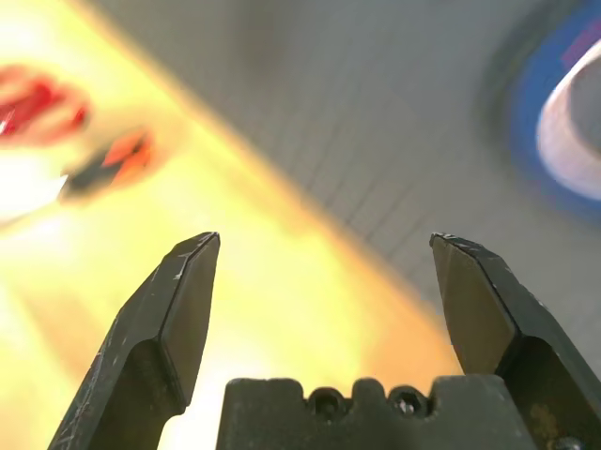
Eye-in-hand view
<question>Depth estimate for pixel x=247, y=198, please.
[A] 0.136 metres
[B] 0.222 metres
[C] 0.589 metres
[D] 0.361 metres</question>
<answer>D</answer>
<question>Tell me the distance between pixel x=247, y=198 and pixel x=161, y=414.
[A] 0.166 metres
[B] 0.286 metres</question>
<answer>B</answer>
<question>I need to know if pixel x=571, y=15 is closer than 0.11 metres to the camera.
[A] Yes
[B] No</question>
<answer>B</answer>
<question>Okay, pixel x=161, y=414 versus pixel x=304, y=366: which one's closer to the camera?
[A] pixel x=304, y=366
[B] pixel x=161, y=414</question>
<answer>B</answer>
<question>Compute the depth of pixel x=415, y=340 in camera coordinates.
[A] 0.322 metres
[B] 0.193 metres</question>
<answer>A</answer>
<question>Which is nearer to us in this shot, pixel x=339, y=267 or pixel x=526, y=33?
[A] pixel x=526, y=33
[B] pixel x=339, y=267</question>
<answer>A</answer>
<question>How far is pixel x=526, y=33 located from pixel x=304, y=366?
[A] 0.034 metres
[B] 0.066 metres
[C] 0.129 metres
[D] 0.252 metres</question>
<answer>D</answer>
<question>How far apart, point to point, are pixel x=571, y=15 and pixel x=339, y=267?
[A] 0.237 metres
[B] 0.334 metres</question>
<answer>A</answer>
